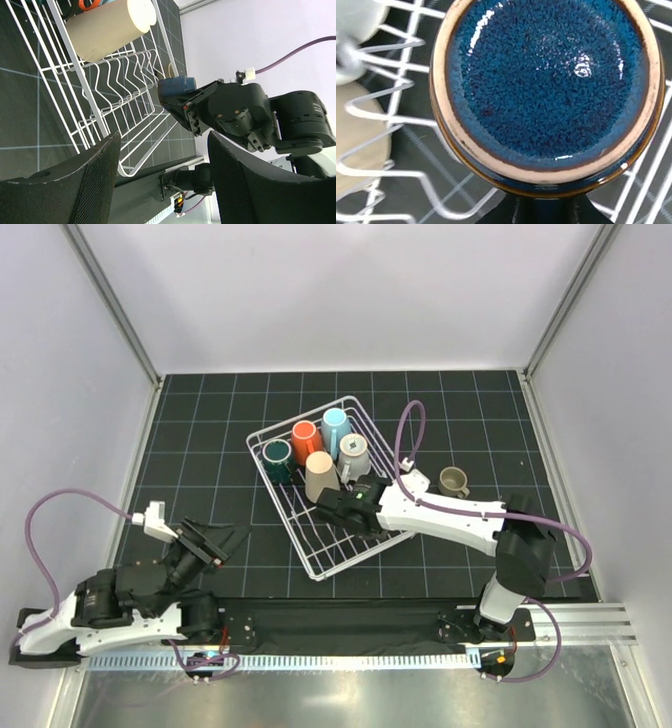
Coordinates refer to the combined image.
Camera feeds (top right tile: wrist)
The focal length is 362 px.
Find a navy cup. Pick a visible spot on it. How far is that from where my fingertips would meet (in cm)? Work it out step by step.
Where the fingertips would meet: at (547, 188), depth ≈ 14.9 cm
Navy cup: at (546, 75), depth ≈ 8.3 cm
Forward = object depth - fingertip depth = 8.3 - 14.9 = -6.6 cm
Right of the fingertips ≈ 0.1 cm
Down from the fingertips ≈ -3.4 cm
Total distance = √(forward² + right² + down²) = √((-6.6)² + 0.1² + (-3.4)²) = 7.4 cm
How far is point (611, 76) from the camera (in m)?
0.086
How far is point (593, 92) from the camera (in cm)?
8.5
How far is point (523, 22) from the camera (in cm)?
8.3
